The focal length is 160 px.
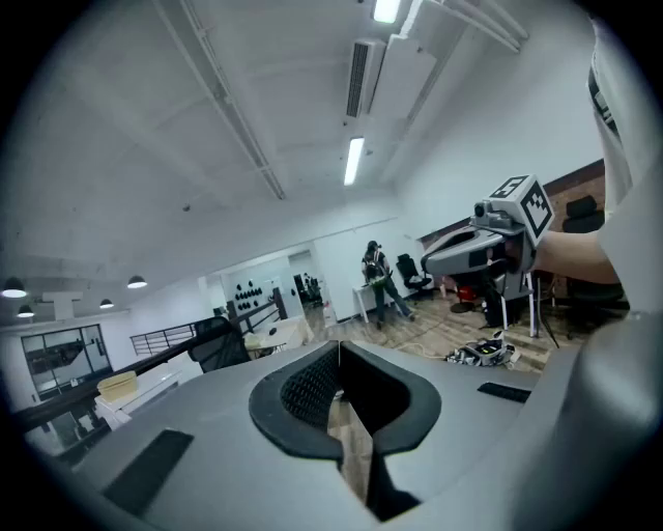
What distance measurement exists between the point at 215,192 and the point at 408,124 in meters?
3.99

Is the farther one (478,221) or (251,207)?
(251,207)

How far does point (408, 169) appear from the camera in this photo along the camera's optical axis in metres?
3.19

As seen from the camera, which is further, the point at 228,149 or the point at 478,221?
the point at 228,149

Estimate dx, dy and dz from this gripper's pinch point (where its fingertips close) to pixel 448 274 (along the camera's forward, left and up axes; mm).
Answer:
(62, -131, 41)

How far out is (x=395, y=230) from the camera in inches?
154.00

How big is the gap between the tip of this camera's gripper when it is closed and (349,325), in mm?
3463

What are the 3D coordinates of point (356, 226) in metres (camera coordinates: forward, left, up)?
(3.837, -0.502, 0.939)

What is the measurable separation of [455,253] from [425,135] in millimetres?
3680

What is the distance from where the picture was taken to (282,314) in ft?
11.32

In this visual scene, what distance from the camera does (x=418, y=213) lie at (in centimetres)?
341.0

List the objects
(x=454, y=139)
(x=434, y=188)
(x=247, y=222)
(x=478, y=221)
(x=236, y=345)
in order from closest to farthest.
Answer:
(x=478, y=221)
(x=236, y=345)
(x=454, y=139)
(x=434, y=188)
(x=247, y=222)

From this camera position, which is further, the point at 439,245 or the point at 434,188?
the point at 434,188

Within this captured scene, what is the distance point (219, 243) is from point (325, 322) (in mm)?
3411

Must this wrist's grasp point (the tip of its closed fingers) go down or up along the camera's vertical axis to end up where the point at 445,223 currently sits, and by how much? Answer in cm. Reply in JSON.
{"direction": "up", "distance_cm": 86.2}

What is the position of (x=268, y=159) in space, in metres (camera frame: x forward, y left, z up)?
(2.282, 1.169, 1.808)

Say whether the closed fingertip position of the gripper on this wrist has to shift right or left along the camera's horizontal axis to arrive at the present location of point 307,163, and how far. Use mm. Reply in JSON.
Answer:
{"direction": "left", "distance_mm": 615}

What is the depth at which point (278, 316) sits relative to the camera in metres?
3.50

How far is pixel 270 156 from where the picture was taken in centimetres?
225.2

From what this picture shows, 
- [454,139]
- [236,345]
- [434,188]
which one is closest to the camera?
[236,345]

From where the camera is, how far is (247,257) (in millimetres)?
3565

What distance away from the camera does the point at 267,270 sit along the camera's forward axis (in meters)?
5.27

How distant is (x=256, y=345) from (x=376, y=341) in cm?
173.1

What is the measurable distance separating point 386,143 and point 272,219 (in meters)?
3.08

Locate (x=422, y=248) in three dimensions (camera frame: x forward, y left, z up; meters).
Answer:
(3.671, -2.155, 0.399)

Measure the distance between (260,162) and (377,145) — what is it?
222.9cm

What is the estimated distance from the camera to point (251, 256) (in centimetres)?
357.7
